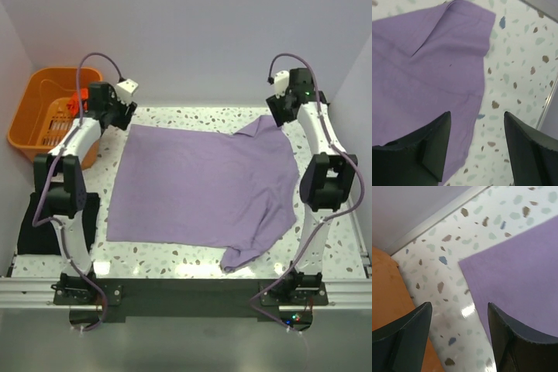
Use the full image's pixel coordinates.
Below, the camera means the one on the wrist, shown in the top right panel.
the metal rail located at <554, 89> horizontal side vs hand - Right.
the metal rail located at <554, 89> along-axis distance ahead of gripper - 170 mm.
